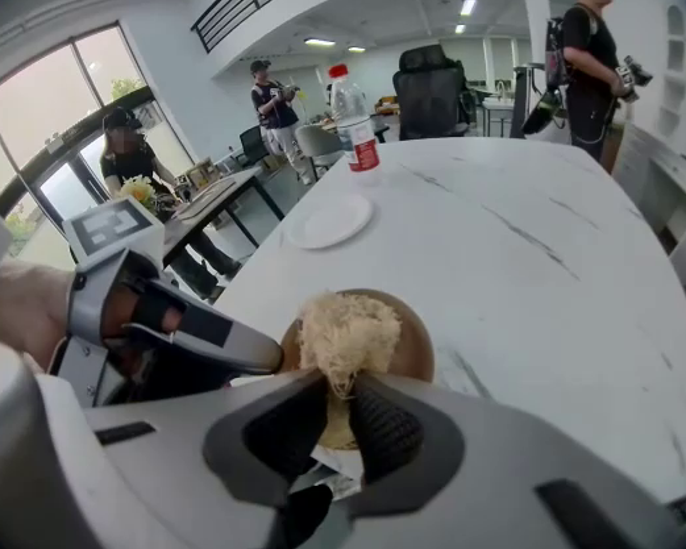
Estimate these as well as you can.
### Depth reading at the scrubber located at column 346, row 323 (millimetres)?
107

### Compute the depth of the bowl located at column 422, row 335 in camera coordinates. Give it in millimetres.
132

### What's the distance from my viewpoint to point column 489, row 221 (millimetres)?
232

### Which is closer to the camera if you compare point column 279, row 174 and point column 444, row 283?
point column 444, row 283

